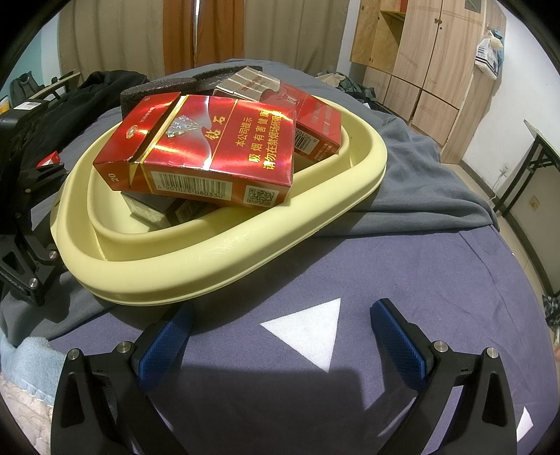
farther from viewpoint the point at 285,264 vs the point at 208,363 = The point at 285,264
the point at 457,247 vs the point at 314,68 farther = The point at 314,68
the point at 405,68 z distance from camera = 116.0 cm
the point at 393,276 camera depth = 12.0 cm
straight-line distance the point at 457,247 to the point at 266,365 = 16.4 cm
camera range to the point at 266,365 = 9.2 cm
